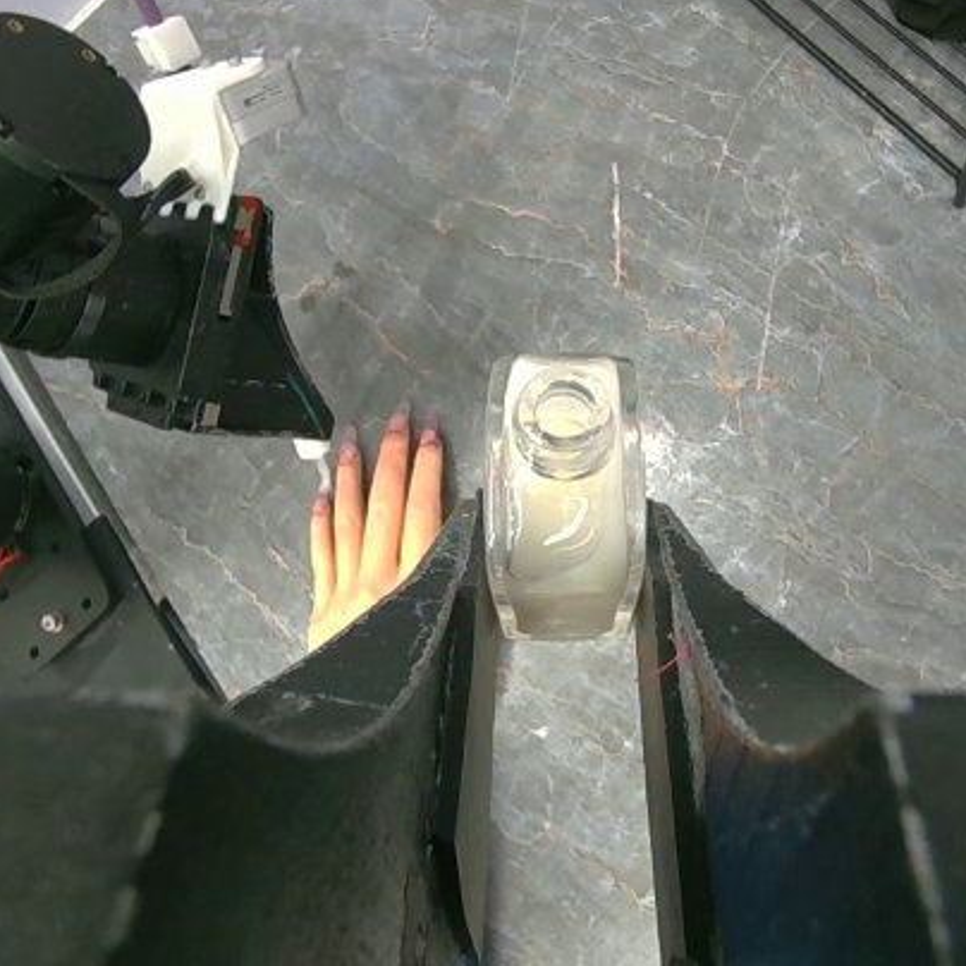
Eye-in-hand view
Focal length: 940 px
Q: Any idea how wide the bottle is? Tell me briefly.
A: 2.2 centimeters, roughly.
Q: Please tell me the depth of the bottle as seen from the camera. Tell me briefly.
A: Somewhere near 12.5 centimeters.
Q: How much does the bottle measure along its longest side? Tell me briefly.
A: About 3.9 centimeters, I think.
